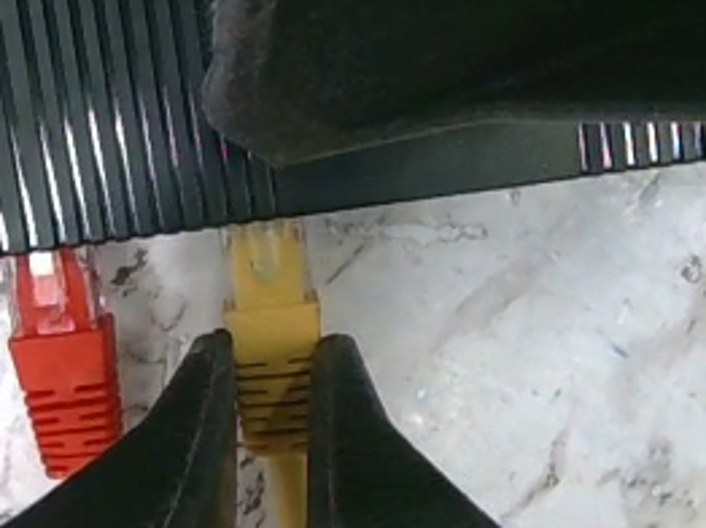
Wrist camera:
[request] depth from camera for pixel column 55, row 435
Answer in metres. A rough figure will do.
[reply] Roughly 0.14 metres from the viewpoint.
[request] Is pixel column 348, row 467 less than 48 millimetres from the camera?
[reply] Nope.
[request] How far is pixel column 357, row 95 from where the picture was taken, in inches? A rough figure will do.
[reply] Around 4 inches.
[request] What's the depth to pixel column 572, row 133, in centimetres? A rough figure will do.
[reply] Roughly 13 centimetres from the viewpoint.
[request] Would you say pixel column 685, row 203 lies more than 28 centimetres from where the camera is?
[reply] Nope.
